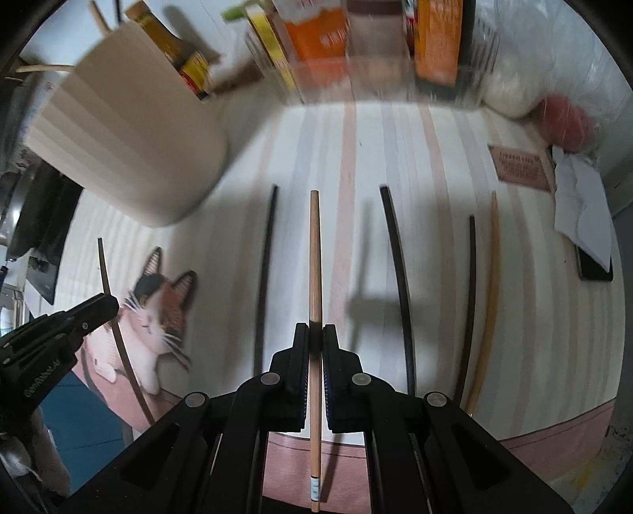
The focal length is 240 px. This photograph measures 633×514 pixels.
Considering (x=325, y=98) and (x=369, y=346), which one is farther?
(x=325, y=98)

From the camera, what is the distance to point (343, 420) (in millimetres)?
65

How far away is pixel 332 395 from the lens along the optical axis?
0.239ft

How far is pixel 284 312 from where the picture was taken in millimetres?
188

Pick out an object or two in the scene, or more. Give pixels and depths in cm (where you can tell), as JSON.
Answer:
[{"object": "holder", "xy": [130, 138], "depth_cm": 12.1}, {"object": "phone", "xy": [593, 268]}, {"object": "striped mat", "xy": [434, 159], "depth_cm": 18.3}, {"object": "red bag", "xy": [566, 118]}]

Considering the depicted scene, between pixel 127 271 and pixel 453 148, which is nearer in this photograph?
pixel 453 148

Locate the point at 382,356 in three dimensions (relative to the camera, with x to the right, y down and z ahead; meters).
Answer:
(0.050, 0.064, 0.166)

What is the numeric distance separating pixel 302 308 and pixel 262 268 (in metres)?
0.05

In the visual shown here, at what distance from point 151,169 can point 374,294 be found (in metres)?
0.21

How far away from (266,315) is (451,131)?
0.25 meters

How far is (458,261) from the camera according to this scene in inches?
6.48

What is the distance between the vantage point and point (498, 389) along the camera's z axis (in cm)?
13.4

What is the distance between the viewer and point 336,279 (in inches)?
7.27

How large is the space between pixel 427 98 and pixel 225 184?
0.784 ft

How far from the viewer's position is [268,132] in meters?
0.24

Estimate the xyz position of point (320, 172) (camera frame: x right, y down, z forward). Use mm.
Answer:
(5, -88, 207)

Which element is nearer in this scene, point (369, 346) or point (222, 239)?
point (369, 346)

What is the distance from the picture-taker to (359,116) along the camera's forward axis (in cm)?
21.2
